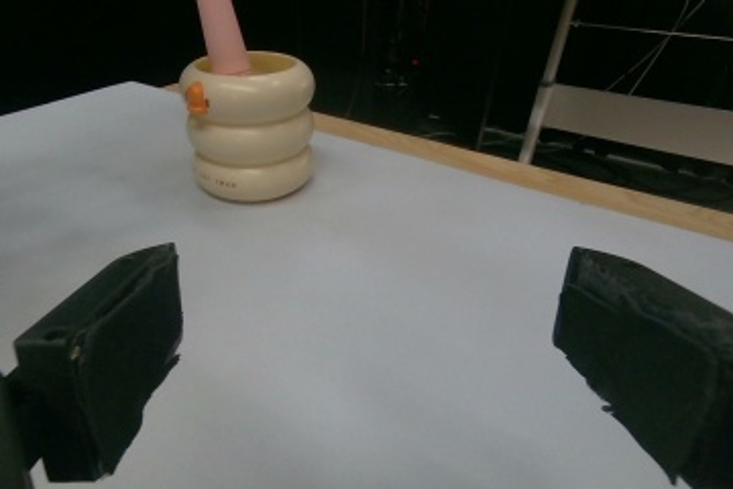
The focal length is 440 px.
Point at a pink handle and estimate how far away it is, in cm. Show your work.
Location: (222, 35)
Edge pixels: (204, 41), (240, 32)
Size in pixels = √((240 − 204)² + (41 − 32)²) = 37 px
Actual size ≈ 2.7 cm
Depth = focal length × actual size ÷ size in pixels = 440 × 2.7 ÷ 37 = 32.1 cm
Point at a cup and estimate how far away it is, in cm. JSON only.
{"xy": [249, 127], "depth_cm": 32.1}
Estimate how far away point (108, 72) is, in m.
0.931
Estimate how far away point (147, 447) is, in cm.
19.0
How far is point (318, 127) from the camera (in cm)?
54.9
